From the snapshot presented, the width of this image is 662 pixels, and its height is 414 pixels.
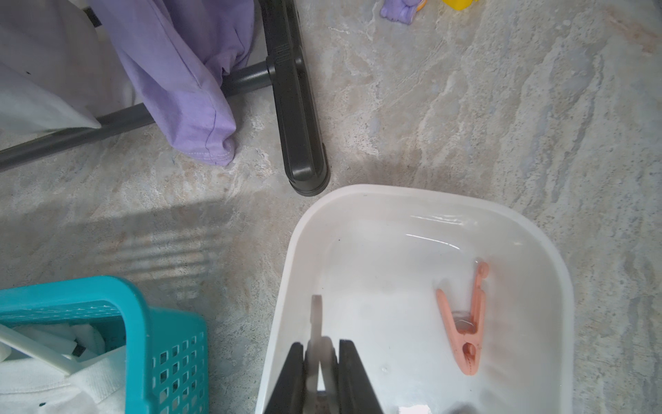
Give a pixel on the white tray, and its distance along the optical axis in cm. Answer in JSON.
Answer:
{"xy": [358, 200], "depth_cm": 17.4}

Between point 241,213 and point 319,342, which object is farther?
point 241,213

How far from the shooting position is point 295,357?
80mm

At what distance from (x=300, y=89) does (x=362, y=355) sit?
0.738ft

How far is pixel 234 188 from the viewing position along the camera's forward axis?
0.249 metres

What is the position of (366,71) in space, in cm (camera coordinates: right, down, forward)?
(4.8, -14.4, 24.3)

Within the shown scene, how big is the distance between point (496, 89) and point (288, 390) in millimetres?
279

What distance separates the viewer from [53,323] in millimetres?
214

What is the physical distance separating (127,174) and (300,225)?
10.04 inches

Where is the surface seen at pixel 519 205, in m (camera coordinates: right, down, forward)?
(0.169, -0.011, 0.197)

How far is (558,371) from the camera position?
12.5 cm

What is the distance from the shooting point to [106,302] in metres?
0.142

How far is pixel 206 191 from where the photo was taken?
255mm

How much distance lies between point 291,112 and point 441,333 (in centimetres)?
21.5

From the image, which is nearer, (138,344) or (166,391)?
(138,344)

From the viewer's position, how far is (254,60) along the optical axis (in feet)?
0.871

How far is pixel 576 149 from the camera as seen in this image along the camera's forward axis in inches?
7.73

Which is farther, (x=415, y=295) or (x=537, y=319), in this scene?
(x=415, y=295)
